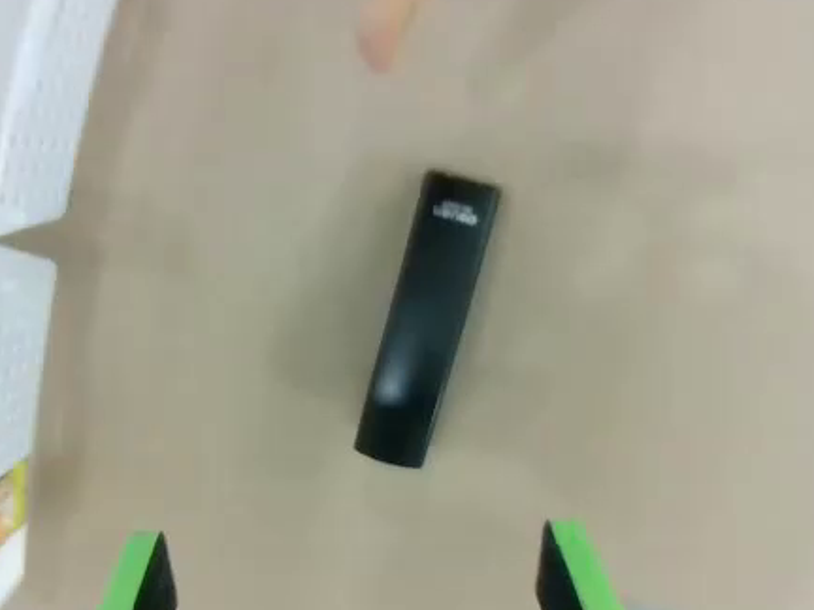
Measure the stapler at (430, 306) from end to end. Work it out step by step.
Physical span ≈ 10.9 cm
Endpoints: (389, 464), (464, 178)
Apparent span = sqrt((464 - 389)^2 + (464 - 178)^2) = 296 px
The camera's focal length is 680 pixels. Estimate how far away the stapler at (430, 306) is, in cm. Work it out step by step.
Depth = focal length * physical span / apparent span = 680 * 10.9 / 296 = 25.0 cm
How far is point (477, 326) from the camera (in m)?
0.288
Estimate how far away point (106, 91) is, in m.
0.290
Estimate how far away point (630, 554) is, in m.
0.299
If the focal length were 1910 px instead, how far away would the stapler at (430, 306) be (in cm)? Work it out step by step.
Depth = focal length * physical span / apparent span = 1910 * 10.9 / 296 = 70.3 cm
